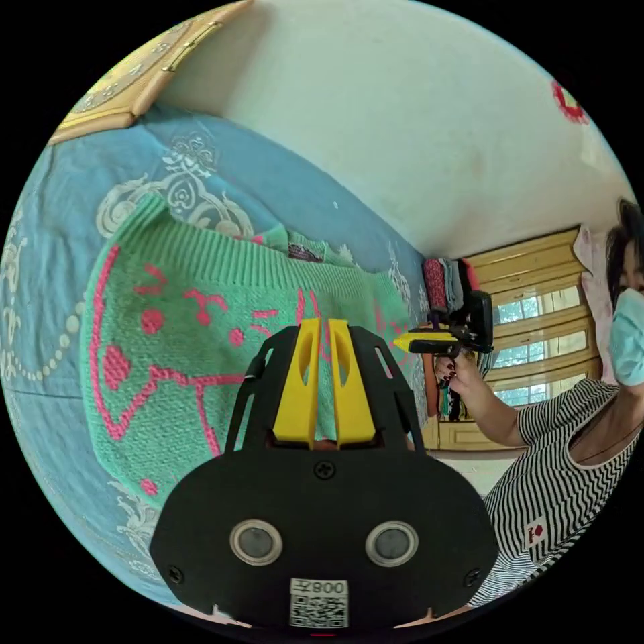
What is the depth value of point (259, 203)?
About 30.0 centimeters.
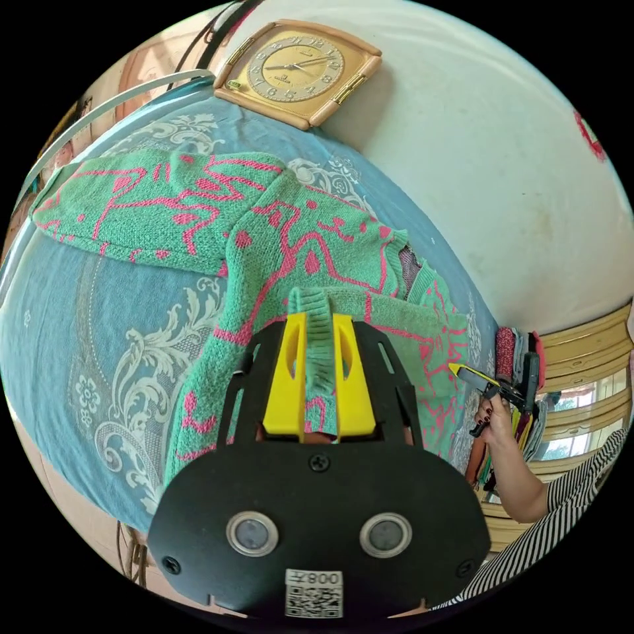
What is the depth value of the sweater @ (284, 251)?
About 23.4 centimeters.
